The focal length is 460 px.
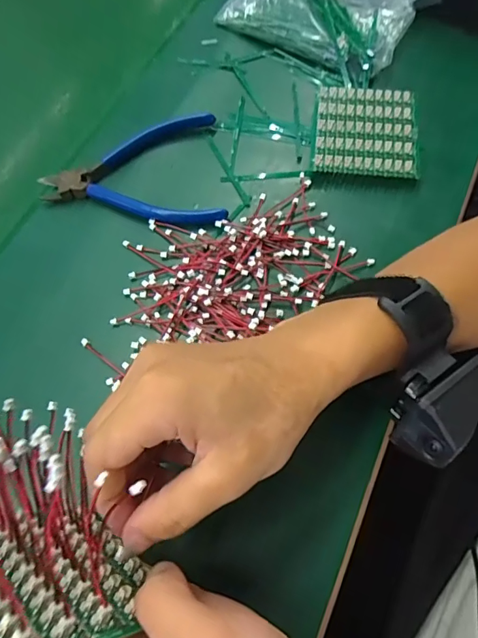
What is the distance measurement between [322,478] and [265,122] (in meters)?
0.29

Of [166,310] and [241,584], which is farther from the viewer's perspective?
[166,310]

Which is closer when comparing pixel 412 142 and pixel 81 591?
pixel 81 591

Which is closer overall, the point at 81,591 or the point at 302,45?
the point at 81,591

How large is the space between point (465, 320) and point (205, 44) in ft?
1.16

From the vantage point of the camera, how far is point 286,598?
0.814 ft

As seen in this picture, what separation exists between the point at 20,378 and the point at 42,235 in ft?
0.37

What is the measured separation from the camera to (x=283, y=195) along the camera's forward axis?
0.36 m

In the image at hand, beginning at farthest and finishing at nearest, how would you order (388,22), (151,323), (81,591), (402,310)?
(388,22) → (151,323) → (402,310) → (81,591)

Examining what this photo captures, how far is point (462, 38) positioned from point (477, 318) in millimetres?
316

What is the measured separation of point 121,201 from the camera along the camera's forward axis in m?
0.35

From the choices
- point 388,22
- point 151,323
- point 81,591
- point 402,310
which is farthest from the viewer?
point 388,22

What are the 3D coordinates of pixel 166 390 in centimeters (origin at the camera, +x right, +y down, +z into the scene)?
(-2.8, 2.8, 18.2)

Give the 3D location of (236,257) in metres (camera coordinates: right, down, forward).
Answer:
(-0.002, -0.043, 0.326)

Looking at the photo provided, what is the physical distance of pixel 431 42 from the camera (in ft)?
1.42

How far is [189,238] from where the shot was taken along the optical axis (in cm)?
34.0

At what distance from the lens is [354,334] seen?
0.719ft

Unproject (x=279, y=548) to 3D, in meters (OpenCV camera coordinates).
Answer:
(0.023, 0.130, 0.263)

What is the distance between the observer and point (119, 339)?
1.013 feet

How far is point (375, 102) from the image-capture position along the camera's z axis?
37.5 centimetres

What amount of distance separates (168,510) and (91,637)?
50mm

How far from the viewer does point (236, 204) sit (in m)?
0.36

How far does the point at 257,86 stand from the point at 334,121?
0.09 m
